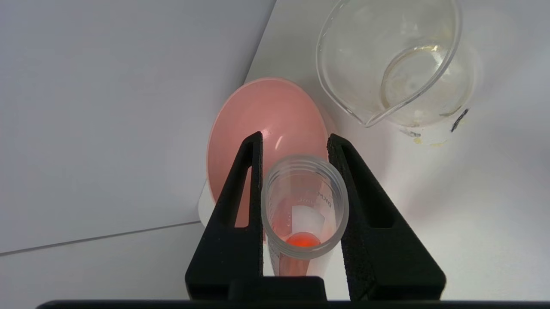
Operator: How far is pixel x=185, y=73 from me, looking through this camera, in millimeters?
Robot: Close to 314 millimeters.
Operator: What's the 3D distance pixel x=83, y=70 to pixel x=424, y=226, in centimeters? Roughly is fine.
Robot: Best guess: 33 centimeters.
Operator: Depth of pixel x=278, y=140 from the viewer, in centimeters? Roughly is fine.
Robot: Estimated at 30 centimeters.
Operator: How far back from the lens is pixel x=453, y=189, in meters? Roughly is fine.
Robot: I'd say 0.22 meters.
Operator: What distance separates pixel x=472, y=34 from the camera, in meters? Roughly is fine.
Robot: It's roughly 0.22 meters from the lens.
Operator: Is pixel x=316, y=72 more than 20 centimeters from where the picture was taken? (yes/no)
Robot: yes
